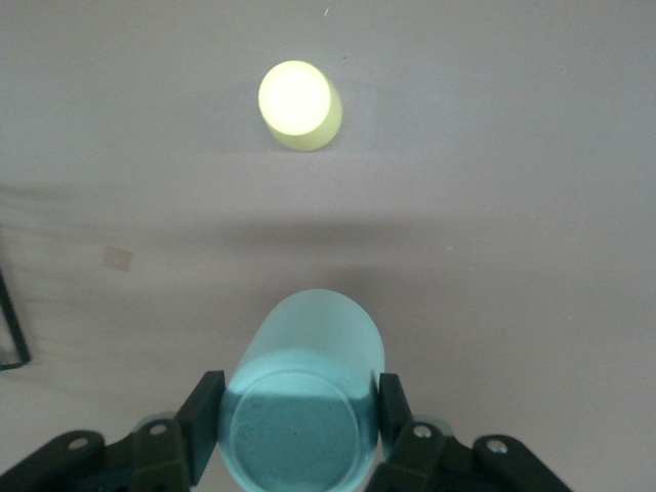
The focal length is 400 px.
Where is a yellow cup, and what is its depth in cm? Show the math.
Location: (298, 103)
Edges: (266, 126), (332, 86)
Apparent span = √((332 − 266)² + (126 − 86)²) = 77 px
Real span ≈ 6.0 cm
Depth = focal length × real span / apparent span = 400 × 6.0 / 77 = 31.2 cm
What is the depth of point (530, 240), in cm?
40.8
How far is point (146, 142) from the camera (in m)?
0.40
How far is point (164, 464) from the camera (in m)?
0.10
